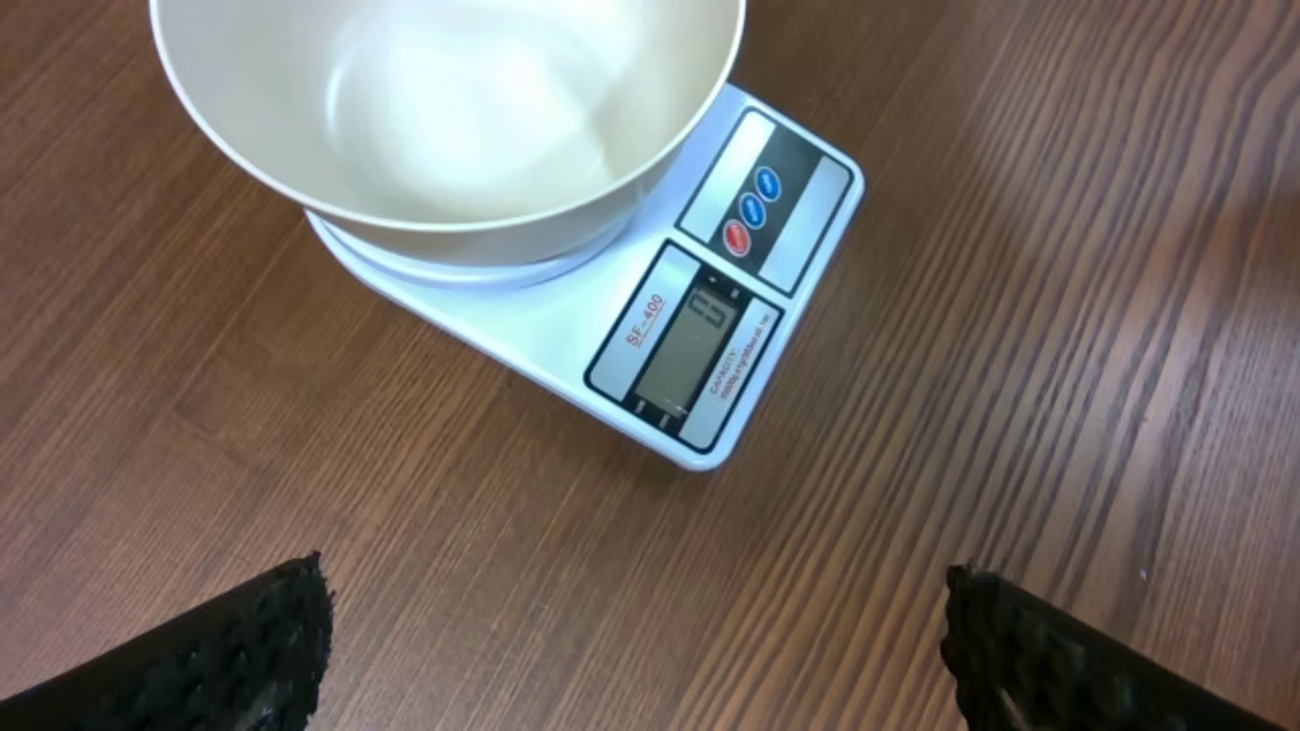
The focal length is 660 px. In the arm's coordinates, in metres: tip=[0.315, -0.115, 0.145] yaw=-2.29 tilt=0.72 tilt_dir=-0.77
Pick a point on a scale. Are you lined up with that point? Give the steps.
Scale: pixel (642, 323)
Going straight down, the gripper lands at: (629, 565)
Gap right in the picture ~ 0.004 m
Gap up in the picture ~ 0.090 m
Picture right, in the arm's axes = (cos(yaw), sin(yaw)) = (cos(-2.29), sin(-2.29)) = (-0.659, -0.752)
Picture up, in the arm's axes = (-sin(yaw), cos(yaw)) = (0.752, -0.659)
Move = gap right * picture right + gap up * picture up = 0.004 * (-0.659, -0.752) + 0.090 * (0.752, -0.659) = (0.065, -0.062) m
Goal = tip + move = (0.315, -0.115) + (0.065, -0.062) = (0.380, -0.177) m
Distance to move = sqrt(0.065**2 + (-0.062)**2) = 0.090 m
Lined up (within 0.02 m)? 0.090 >= 0.02, so no
